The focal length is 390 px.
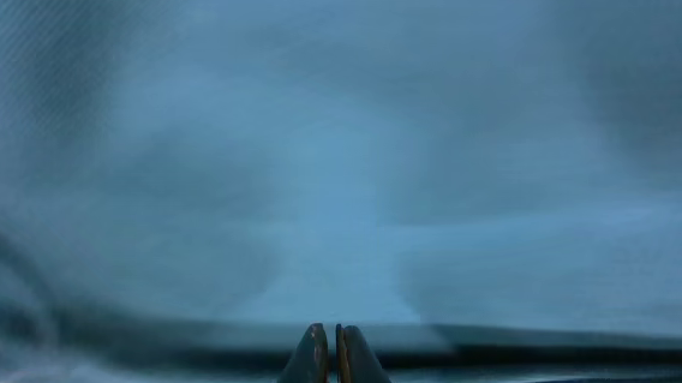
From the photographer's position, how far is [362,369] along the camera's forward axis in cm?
6.8

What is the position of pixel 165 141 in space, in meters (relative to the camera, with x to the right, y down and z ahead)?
(-0.053, -0.015, 0.117)

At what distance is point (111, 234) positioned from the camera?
13.3 cm

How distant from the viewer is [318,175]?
119 mm

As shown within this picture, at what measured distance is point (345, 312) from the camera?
13.9 centimetres

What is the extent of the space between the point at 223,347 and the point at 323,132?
0.094m

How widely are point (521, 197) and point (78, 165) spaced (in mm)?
138

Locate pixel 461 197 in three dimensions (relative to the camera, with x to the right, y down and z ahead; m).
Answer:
(0.036, 0.002, 0.118)

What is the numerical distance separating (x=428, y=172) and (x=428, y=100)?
21 mm

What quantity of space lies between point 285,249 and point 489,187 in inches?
2.66

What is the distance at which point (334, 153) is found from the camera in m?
0.115

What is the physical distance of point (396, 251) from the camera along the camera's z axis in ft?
0.418

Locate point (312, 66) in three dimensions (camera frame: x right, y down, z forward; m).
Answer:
(-0.007, -0.033, 0.104)

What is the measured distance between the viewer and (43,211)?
131 mm

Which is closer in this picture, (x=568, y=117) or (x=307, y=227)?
(x=568, y=117)

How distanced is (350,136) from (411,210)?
3.0 cm

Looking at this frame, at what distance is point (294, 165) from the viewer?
0.118 meters

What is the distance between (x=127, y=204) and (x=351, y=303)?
0.082 meters

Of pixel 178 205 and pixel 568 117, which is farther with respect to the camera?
pixel 178 205

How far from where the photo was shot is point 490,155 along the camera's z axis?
11.1 centimetres
